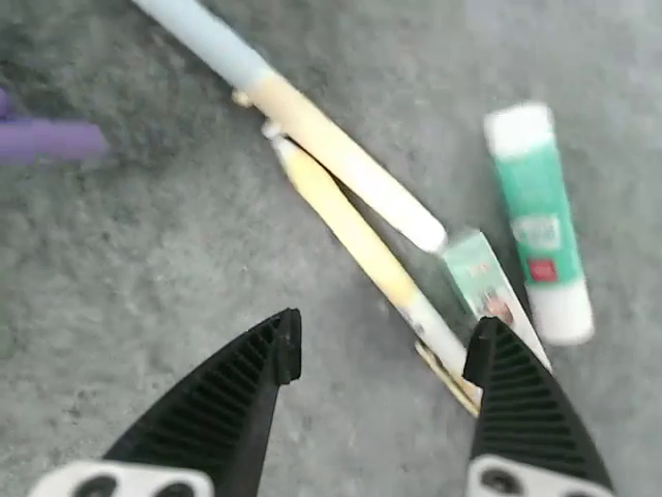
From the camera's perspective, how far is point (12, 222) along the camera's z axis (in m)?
0.147

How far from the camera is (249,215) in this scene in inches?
6.28

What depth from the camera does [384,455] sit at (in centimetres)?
18.4

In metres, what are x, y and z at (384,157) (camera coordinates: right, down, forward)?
(0.015, -0.032, 0.165)

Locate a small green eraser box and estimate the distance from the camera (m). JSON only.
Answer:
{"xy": [477, 278], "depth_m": 0.163}

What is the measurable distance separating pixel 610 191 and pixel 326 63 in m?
0.120

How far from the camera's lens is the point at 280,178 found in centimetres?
15.9

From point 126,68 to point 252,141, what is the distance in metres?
0.044

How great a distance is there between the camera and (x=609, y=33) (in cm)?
17.2

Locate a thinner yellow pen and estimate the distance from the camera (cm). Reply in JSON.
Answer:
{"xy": [352, 233], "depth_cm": 16.0}

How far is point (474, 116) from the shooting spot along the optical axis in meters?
0.168

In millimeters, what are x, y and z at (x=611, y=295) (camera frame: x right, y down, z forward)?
(110, 19, 191)

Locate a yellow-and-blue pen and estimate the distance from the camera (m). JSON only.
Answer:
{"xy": [311, 124], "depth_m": 0.149}

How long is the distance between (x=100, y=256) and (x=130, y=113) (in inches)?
1.86

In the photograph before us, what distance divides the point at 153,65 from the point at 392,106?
7.9 cm

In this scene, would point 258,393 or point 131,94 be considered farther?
point 131,94

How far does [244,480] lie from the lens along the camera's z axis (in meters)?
0.086

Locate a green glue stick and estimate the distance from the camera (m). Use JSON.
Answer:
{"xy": [537, 223], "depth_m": 0.161}

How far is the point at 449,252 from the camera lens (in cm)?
16.3

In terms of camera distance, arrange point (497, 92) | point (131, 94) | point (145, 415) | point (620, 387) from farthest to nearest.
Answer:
point (620, 387) → point (497, 92) → point (131, 94) → point (145, 415)

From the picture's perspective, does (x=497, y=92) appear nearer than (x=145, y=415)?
No
